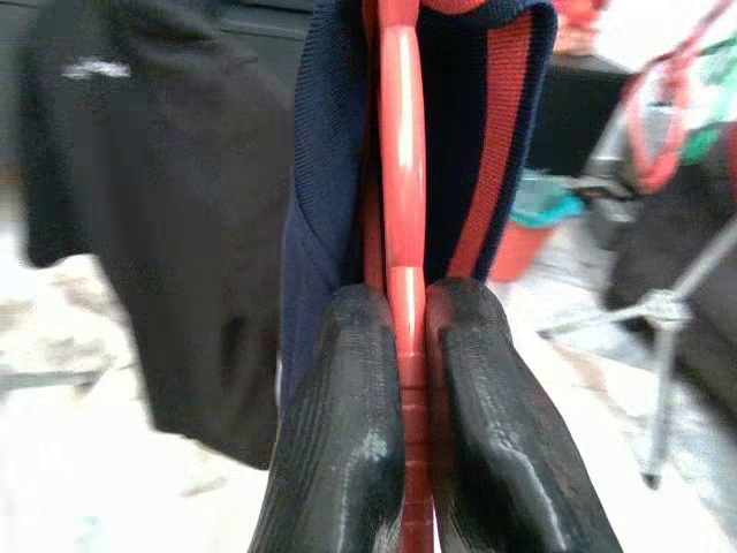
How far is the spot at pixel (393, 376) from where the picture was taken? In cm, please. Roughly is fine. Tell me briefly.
Around 6 cm.
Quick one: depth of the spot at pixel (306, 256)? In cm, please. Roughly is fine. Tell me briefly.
Close to 11 cm.
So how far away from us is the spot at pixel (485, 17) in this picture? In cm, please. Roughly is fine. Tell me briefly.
About 9 cm.
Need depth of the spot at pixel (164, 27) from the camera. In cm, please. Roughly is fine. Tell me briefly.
Somewhere near 32 cm.
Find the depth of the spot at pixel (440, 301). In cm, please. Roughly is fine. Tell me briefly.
8 cm or so.
